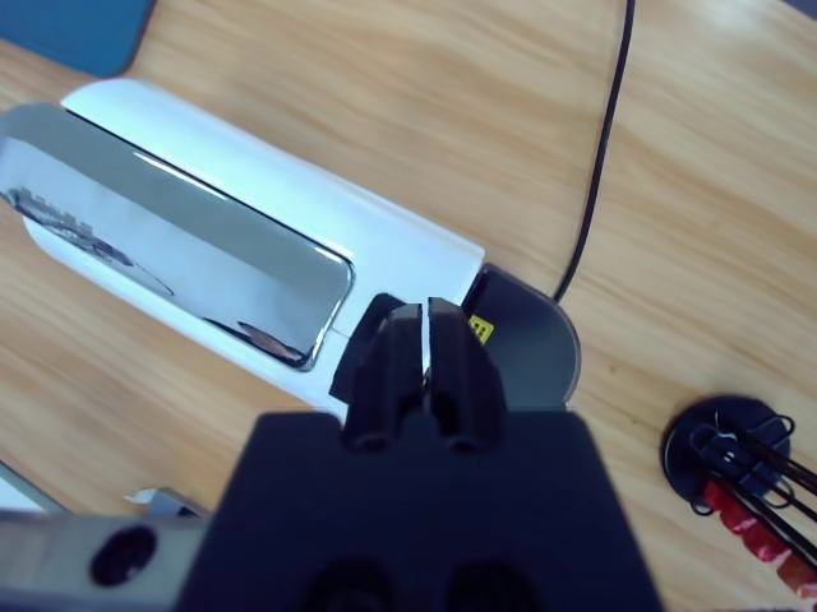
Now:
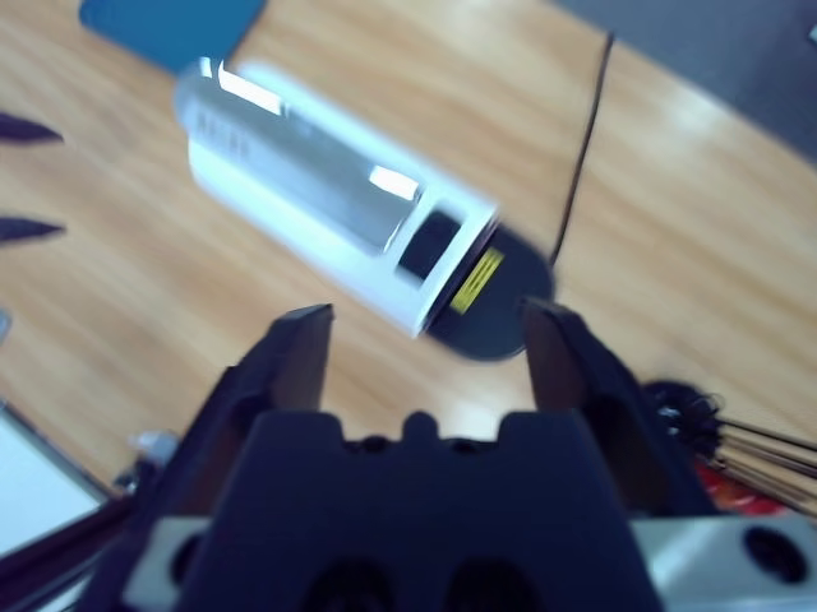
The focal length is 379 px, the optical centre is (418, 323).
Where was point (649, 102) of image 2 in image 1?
[700, 19]
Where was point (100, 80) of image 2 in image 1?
[10, 92]
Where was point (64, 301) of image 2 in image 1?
[28, 354]
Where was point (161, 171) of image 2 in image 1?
hidden
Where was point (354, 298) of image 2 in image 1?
hidden
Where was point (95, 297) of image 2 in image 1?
[56, 347]
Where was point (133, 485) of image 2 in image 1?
hidden
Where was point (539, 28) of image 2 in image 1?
out of view
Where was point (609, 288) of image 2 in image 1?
[651, 285]
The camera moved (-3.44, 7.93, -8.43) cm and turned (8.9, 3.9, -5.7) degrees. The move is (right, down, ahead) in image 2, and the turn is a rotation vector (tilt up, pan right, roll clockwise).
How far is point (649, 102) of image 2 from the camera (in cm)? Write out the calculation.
In image 1: (700, 19)
Lens distortion: too large to triangulate
Depth ≈ 43.9 cm
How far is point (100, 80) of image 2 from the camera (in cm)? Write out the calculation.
In image 1: (10, 92)
Lens distortion: too large to triangulate
Depth ≈ 47.9 cm
